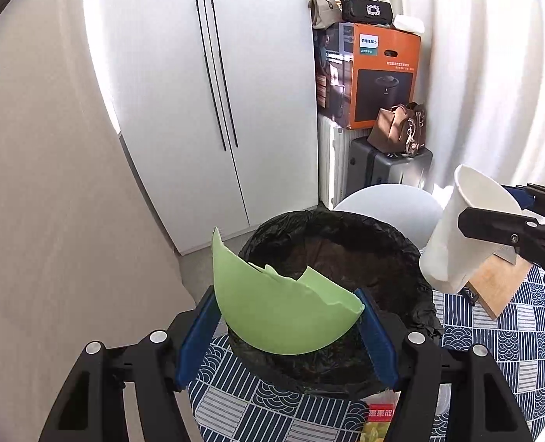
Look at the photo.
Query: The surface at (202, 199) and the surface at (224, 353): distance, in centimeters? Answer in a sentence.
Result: Going straight from the surface at (202, 199) to the surface at (224, 353) covers 104 centimeters.
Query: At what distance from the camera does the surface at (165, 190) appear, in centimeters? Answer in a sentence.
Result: The estimated depth of the surface at (165, 190) from the camera is 118 centimeters.
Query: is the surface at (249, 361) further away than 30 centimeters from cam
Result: no
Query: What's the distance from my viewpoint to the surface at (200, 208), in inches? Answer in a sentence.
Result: Seen from the camera, the surface at (200, 208) lies at a depth of 53 inches.
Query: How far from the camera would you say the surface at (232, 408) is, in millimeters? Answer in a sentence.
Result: Measured from the camera, the surface at (232, 408) is 293 millimeters away.
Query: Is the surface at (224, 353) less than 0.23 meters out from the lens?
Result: no
